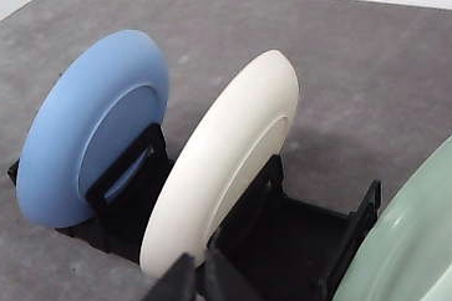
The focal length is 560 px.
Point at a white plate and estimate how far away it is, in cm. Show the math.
Position in the image: (224, 161)
Opposite edges: (143, 271), (291, 65)
Size in pixels = sqrt((291 - 143)^2 + (271 - 65)^2) = 254 px
Physical size ≈ 17.8 cm
Depth = focal length * physical size / size in pixels = 560 * 17.8 / 254 = 39.2 cm
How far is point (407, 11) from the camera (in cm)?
73.8
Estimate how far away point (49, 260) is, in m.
0.55
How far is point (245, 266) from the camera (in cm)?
48.5
